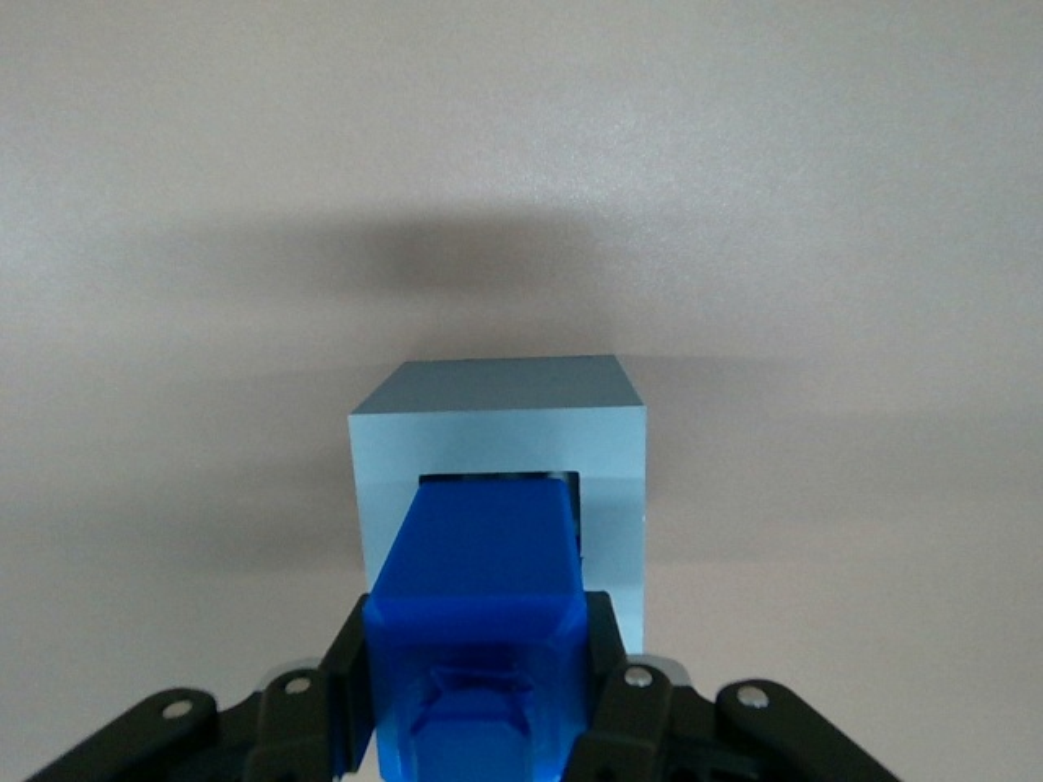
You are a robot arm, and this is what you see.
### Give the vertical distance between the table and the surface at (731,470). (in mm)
The surface at (731,470) is 0 mm above the table.

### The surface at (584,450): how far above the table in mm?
Relative to the table, the height of the surface at (584,450) is 80 mm.

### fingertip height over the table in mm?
The fingertips are 127 mm off the table.

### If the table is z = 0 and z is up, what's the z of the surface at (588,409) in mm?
Relative to the table, the height of the surface at (588,409) is 81 mm.

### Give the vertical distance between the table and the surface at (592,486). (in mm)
Measured up from the table, the surface at (592,486) is at 81 mm.

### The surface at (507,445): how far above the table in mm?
Relative to the table, the height of the surface at (507,445) is 80 mm.

